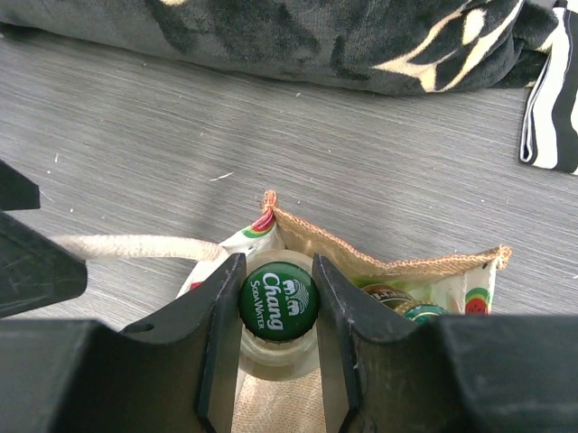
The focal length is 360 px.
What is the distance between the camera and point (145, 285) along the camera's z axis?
334 millimetres

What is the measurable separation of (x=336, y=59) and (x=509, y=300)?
10.04 inches

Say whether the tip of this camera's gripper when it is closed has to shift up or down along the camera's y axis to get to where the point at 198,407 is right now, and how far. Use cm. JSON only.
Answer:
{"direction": "down", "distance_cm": 2.1}

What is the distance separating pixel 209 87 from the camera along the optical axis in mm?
393

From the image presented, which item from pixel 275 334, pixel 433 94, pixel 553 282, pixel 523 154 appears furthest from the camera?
pixel 433 94

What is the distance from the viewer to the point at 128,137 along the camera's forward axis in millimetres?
382

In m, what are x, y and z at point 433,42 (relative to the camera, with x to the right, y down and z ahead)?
(0.118, -0.140, 0.277)

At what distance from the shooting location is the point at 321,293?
0.118m

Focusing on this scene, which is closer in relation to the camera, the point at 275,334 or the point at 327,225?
the point at 275,334

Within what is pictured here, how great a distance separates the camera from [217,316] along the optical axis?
3.55 inches

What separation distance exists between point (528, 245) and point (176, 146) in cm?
35.7

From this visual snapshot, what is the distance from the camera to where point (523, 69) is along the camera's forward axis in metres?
0.356

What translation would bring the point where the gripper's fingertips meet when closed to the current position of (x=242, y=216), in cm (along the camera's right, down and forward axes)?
(-3.9, -2.2, 19.9)

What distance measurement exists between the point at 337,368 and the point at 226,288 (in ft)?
0.132

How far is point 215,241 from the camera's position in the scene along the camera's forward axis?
0.342 m

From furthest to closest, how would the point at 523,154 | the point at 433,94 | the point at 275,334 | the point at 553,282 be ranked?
the point at 433,94 → the point at 523,154 → the point at 553,282 → the point at 275,334

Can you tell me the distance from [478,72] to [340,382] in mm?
346

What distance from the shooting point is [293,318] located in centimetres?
11.5

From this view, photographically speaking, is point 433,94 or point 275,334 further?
point 433,94

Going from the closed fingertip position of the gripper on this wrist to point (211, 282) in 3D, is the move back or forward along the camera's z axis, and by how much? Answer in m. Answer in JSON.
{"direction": "back", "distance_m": 0.040}

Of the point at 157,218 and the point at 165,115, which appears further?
the point at 165,115

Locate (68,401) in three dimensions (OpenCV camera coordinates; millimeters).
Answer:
(-21, 18, 35)

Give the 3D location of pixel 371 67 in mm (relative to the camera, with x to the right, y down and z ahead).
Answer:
(72, -126, 289)

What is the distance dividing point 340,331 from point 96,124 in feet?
1.320

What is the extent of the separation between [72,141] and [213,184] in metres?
0.171

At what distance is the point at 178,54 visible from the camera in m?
0.324

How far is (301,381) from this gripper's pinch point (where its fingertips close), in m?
0.192
